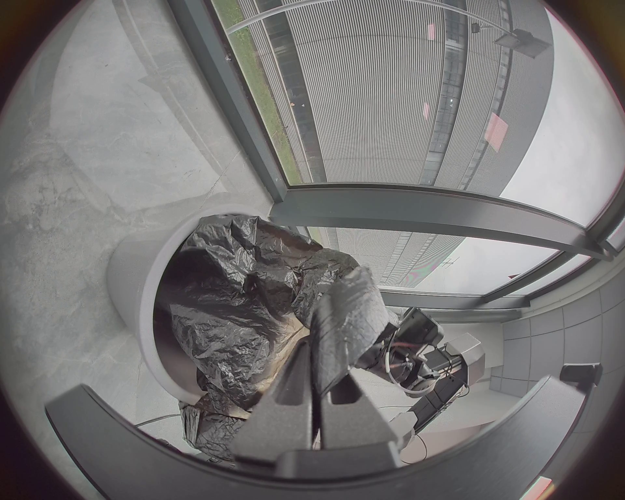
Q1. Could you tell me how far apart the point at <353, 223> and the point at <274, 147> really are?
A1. 0.385 m

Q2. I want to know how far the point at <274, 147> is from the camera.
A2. 0.527 m

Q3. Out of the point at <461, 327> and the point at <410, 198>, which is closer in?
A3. The point at <410, 198>

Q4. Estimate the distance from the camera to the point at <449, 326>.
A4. 1.780 m

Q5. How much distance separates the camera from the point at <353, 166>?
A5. 0.552 m

